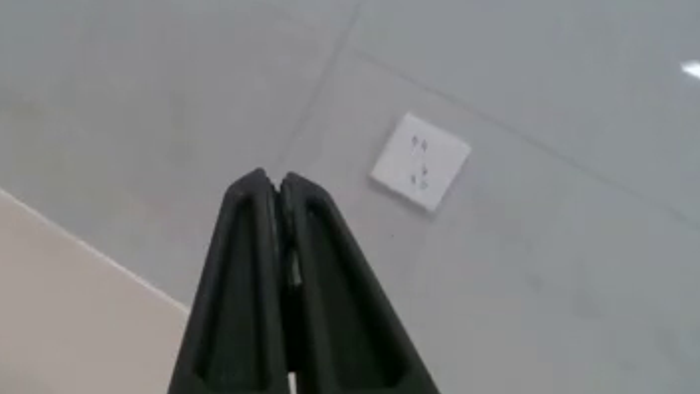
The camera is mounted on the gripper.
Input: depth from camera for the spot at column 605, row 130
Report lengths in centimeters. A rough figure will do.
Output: It's about 67 centimeters away.
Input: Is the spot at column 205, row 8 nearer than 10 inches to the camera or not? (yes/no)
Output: no
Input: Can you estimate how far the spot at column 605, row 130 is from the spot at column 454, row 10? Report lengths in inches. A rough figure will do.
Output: Approximately 7 inches.
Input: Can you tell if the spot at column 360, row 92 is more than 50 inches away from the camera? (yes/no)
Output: no
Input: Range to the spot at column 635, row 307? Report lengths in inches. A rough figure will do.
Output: Around 27 inches.
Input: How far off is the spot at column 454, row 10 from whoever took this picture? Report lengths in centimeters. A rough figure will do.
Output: Approximately 67 centimeters.
